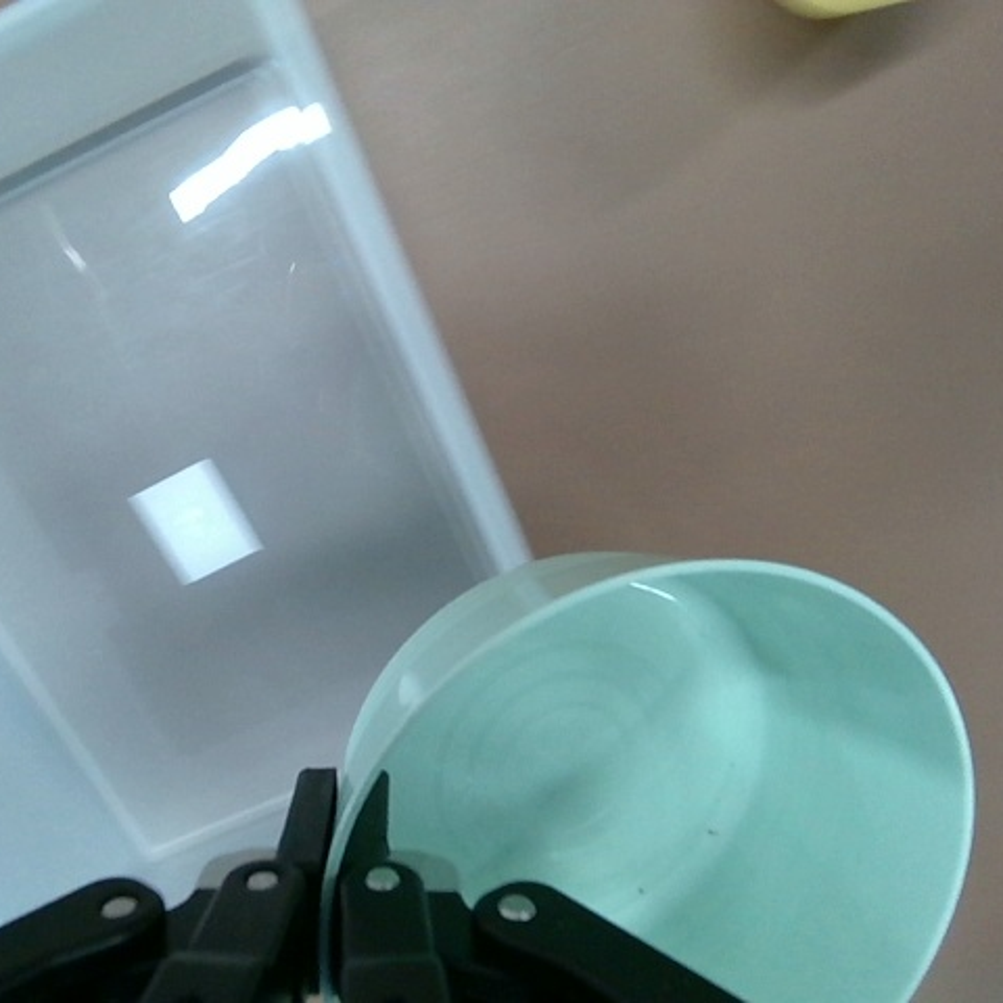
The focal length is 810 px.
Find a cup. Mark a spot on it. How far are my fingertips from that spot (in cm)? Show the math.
Where the fingertips would meet: pixel (342, 816), depth ≈ 16.4 cm
Cup: pixel (713, 751), depth ≈ 18.0 cm
Forward = object depth - fingertip depth = 18.0 - 16.4 = 1.6 cm
Right of the fingertips ≈ 8.2 cm
Down from the fingertips ≈ -0.8 cm
Straight-line distance = √(forward² + right² + down²) = √(1.6² + 8.2² + (-0.8)²) = 8.4 cm
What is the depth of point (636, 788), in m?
0.182
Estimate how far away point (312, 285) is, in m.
0.317
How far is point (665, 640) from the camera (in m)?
0.174
